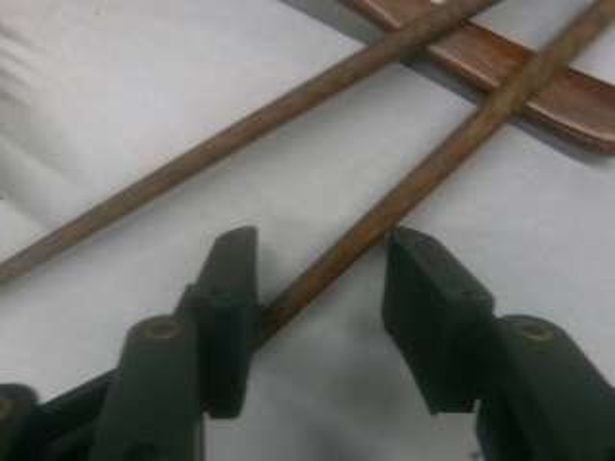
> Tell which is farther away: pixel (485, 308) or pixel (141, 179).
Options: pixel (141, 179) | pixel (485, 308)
pixel (141, 179)
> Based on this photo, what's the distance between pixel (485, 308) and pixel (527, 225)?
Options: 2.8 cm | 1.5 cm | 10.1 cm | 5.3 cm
5.3 cm
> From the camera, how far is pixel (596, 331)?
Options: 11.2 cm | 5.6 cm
11.2 cm
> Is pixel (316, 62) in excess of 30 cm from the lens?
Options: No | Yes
No
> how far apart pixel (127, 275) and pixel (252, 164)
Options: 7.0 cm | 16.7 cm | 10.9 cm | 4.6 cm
4.6 cm
